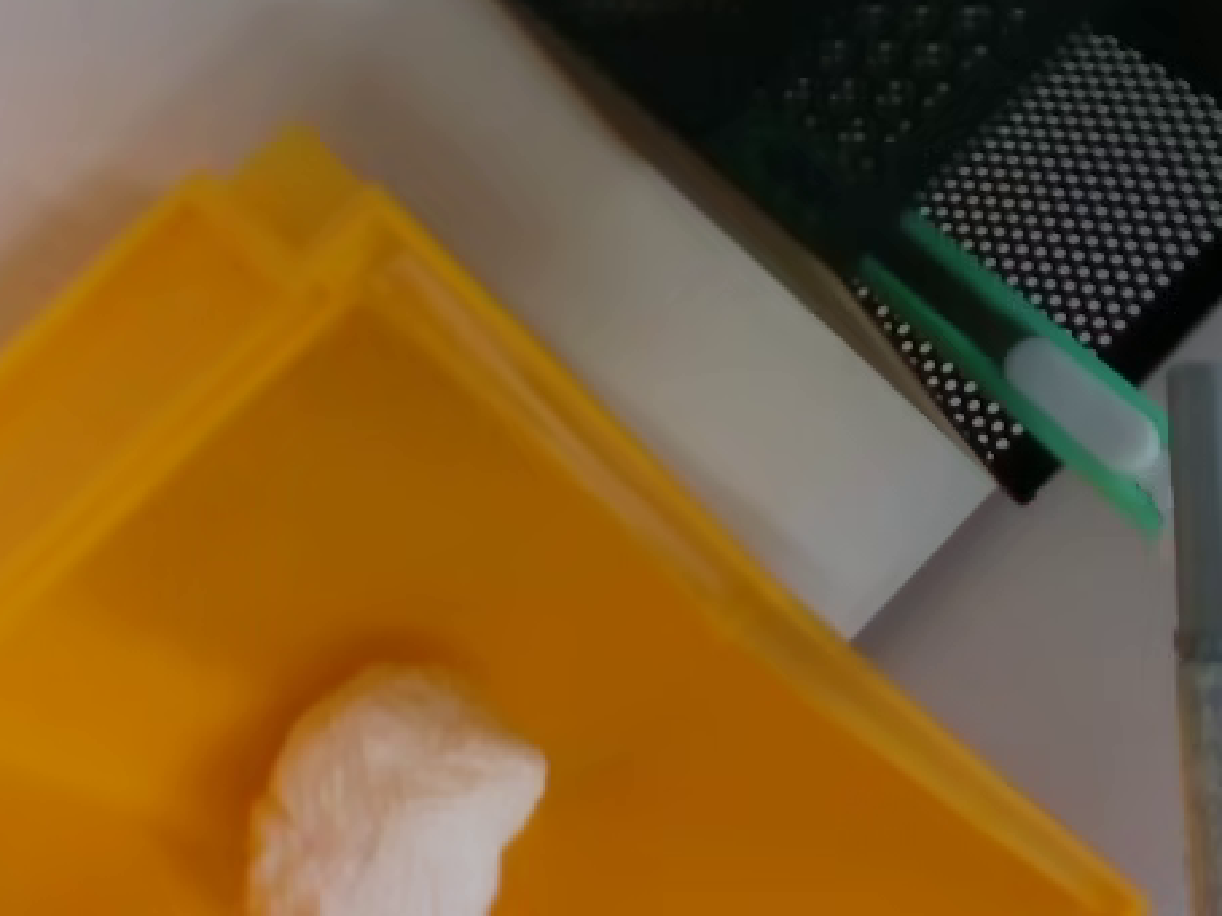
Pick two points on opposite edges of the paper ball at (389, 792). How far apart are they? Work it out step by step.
True size ~ 5.1 cm
Edge pixels: (264, 792), (543, 792)
Size in pixels = 543 - 264 = 279 px
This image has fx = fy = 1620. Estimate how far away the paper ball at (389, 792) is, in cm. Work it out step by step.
Depth = focal length * true size / size in pixels = 1620 * 5.1 / 279 = 29.6 cm
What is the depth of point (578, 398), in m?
0.200
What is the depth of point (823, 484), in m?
0.405
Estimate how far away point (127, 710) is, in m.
0.298
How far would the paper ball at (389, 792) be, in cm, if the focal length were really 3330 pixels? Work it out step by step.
Depth = focal length * true size / size in pixels = 3330 * 5.1 / 279 = 60.9 cm
